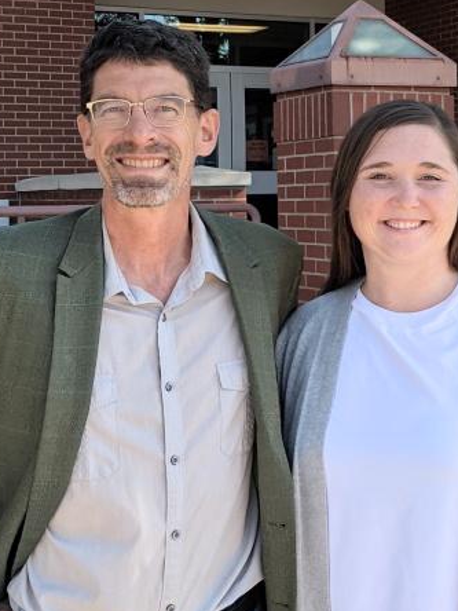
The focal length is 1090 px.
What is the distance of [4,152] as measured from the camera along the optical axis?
1120 centimetres

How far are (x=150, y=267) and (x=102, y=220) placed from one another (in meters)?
0.15

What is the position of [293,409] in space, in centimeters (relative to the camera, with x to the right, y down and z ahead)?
(14, 22, 229)

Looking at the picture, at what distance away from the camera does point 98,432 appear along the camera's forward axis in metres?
2.04

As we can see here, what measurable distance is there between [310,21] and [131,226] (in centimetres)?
1253

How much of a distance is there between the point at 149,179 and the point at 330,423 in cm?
60

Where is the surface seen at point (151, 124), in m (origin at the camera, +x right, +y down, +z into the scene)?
(-0.15, -0.36, 2.22)

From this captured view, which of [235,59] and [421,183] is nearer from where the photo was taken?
[421,183]

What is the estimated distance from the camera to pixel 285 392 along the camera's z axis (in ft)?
7.71

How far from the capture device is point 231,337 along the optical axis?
2207 millimetres

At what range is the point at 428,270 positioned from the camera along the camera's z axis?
2270mm

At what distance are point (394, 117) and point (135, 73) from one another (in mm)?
545

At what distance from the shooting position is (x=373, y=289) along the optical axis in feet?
7.64

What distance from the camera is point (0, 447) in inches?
82.0

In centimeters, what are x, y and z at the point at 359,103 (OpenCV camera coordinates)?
(51, -78, 426)

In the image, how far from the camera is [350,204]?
235 cm

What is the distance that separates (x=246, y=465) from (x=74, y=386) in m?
0.39

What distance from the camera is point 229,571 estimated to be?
83.8 inches

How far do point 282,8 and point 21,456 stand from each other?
497 inches

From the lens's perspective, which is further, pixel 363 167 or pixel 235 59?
pixel 235 59

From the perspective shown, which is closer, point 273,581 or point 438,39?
point 273,581
